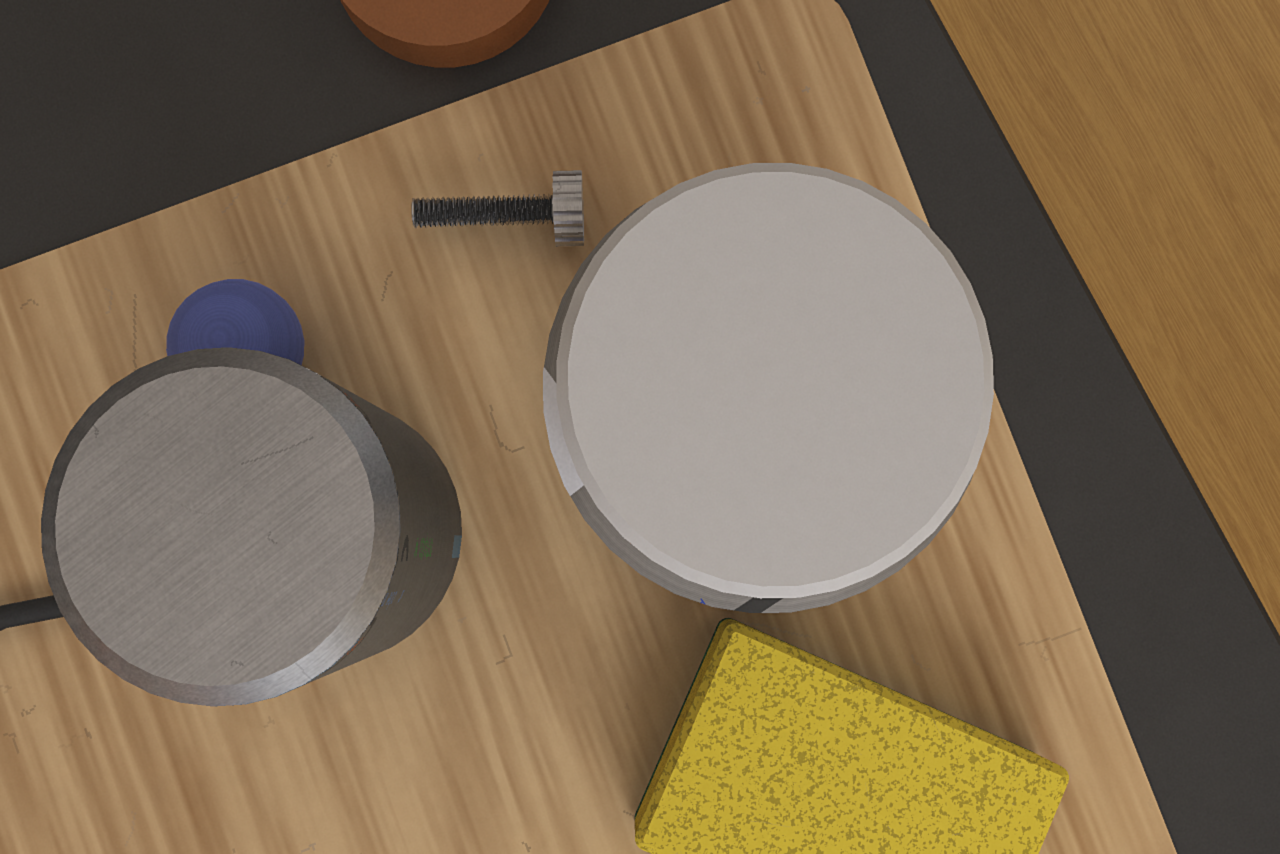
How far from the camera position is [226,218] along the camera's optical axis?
1.403ft

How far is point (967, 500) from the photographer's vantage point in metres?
0.42

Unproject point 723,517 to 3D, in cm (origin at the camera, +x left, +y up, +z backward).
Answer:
(-1.4, -1.5, -27.0)

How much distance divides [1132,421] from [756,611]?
6.99 inches

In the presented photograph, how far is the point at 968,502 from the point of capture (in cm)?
42.4

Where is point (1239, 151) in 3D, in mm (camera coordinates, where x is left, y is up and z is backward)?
(-487, 224, -1343)

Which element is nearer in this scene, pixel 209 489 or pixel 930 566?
pixel 209 489

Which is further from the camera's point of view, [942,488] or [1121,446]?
[1121,446]

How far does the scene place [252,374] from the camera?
0.30m

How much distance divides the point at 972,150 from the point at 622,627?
0.504 feet

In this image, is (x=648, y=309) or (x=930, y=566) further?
(x=930, y=566)

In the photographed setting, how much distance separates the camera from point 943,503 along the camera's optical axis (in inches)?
10.66

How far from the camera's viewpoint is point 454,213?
416mm

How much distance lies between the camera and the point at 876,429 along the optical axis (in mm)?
272

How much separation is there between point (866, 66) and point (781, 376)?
18.5cm

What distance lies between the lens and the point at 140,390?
302 millimetres

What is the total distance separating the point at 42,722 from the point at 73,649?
0.02 meters

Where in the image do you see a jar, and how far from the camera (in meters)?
(768,387), 0.272 meters

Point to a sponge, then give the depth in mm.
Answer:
(832, 766), 386 mm
